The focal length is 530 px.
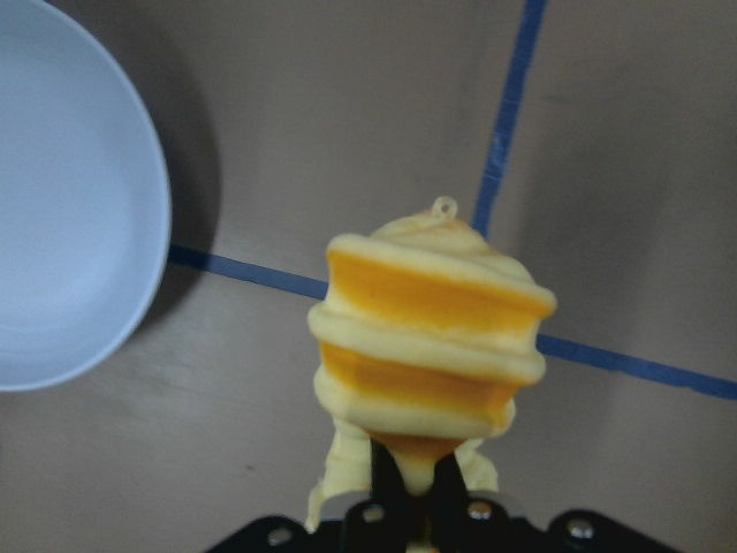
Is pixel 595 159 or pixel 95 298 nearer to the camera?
pixel 595 159

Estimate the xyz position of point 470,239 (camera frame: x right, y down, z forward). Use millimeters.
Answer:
(24, -9, 136)

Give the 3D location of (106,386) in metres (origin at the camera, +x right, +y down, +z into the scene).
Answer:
(-0.153, 0.065, 0.302)

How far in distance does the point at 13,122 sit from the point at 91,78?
5.5 centimetres

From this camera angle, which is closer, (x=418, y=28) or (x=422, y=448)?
(x=422, y=448)

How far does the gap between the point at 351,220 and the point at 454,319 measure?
165mm

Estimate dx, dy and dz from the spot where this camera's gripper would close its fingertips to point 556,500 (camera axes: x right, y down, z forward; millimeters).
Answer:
(89, 65, 133)

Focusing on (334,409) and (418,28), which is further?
(418,28)

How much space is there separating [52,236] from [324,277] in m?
0.149

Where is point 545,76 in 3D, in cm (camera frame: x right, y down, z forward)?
(8.3, -9.6, 25.9)

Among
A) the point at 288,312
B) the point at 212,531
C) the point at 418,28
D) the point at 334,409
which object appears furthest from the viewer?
the point at 212,531

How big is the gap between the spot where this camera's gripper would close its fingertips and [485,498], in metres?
0.043

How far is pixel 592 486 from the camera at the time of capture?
0.290m

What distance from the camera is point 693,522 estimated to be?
28.9cm

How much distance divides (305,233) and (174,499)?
17.5cm

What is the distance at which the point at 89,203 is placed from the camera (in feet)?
0.925

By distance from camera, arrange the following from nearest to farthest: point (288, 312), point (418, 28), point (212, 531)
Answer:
point (418, 28) < point (288, 312) < point (212, 531)

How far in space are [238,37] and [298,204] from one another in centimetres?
8.8

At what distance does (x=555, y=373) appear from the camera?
0.282 metres

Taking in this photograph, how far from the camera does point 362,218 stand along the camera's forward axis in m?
0.276

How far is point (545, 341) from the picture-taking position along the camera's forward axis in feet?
0.917

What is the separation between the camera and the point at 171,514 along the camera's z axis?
312 mm

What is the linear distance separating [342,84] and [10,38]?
6.67 inches

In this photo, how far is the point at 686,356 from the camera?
275 mm

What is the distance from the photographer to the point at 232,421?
0.983ft

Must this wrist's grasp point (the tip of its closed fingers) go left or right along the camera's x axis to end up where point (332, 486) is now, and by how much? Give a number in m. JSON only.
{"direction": "left", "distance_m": 0.022}

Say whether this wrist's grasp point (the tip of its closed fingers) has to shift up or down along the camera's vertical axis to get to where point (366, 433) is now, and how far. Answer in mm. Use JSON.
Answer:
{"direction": "up", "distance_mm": 20}
